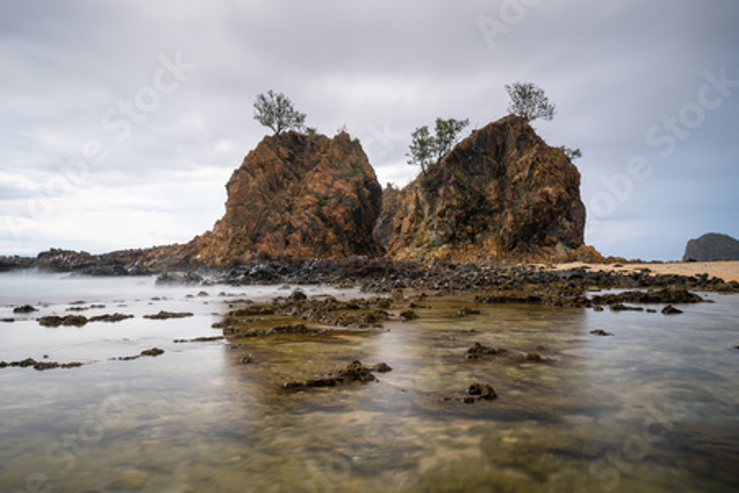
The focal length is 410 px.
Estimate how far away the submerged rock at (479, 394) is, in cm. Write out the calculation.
Edge pixels: (462, 399), (497, 395)
Actual size ≈ 31.1 cm
Apparent size = sqrt((497 - 462)^2 + (399 - 395)^2) = 35 px
Distance = focal length * actual size / apparent size = 410 * 31.1 / 35 = 364.3 cm
